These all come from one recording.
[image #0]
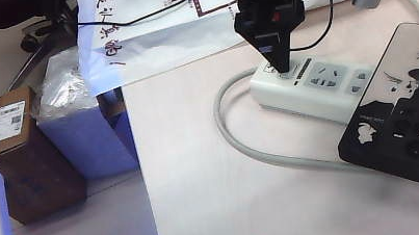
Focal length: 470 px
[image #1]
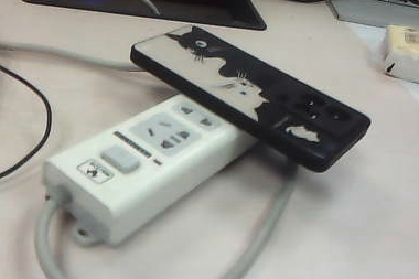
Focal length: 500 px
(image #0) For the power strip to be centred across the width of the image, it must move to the left.
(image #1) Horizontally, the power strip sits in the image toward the left.
